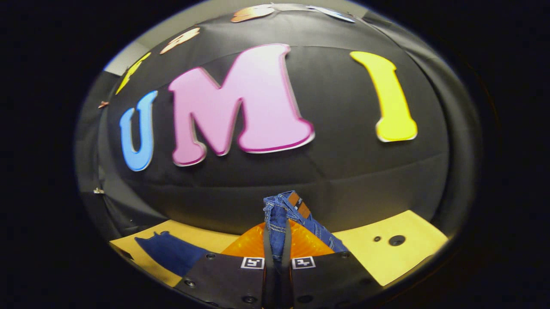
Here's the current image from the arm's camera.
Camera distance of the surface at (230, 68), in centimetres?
21.6 cm
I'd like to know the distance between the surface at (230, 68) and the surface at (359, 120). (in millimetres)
283 mm
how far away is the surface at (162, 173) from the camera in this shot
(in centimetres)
28.9 cm
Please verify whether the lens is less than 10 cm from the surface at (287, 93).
no
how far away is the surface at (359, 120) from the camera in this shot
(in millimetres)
213 mm
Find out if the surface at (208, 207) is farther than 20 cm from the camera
yes
